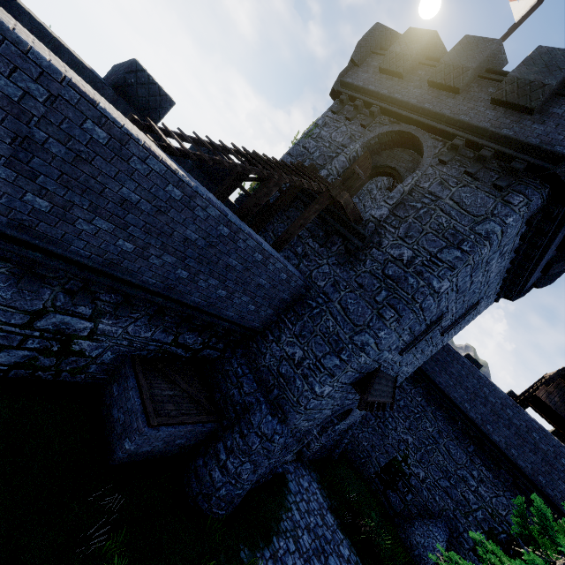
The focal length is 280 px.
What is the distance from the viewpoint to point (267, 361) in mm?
10352

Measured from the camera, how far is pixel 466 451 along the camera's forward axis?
689 inches

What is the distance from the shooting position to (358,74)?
41.8ft

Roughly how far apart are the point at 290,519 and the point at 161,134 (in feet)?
43.6

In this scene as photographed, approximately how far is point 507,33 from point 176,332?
1647cm

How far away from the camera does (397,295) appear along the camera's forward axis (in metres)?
8.95

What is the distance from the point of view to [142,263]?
6246 mm

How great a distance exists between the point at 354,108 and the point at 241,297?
10.1 meters

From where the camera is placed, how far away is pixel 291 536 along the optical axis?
33.0 feet

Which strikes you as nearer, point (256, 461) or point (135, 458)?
point (135, 458)

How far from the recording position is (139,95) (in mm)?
7762

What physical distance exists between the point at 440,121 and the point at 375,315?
7296 mm

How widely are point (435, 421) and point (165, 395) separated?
1808 centimetres

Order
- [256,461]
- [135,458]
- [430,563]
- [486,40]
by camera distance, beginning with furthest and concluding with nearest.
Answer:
[430,563]
[486,40]
[256,461]
[135,458]

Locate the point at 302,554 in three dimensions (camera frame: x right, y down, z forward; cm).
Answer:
(69, 950, 985)

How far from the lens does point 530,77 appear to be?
838cm

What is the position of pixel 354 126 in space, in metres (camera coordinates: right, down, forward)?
(3.16, -6.84, 12.41)

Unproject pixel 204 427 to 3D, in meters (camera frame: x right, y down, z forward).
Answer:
(-2.48, 4.61, 8.96)

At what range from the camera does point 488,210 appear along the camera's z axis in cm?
854

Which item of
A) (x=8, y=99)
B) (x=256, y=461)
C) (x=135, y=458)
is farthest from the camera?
(x=256, y=461)

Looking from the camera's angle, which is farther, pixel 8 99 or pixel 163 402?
pixel 163 402

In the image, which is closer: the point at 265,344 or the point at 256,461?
the point at 256,461

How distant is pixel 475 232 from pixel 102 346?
37.0ft
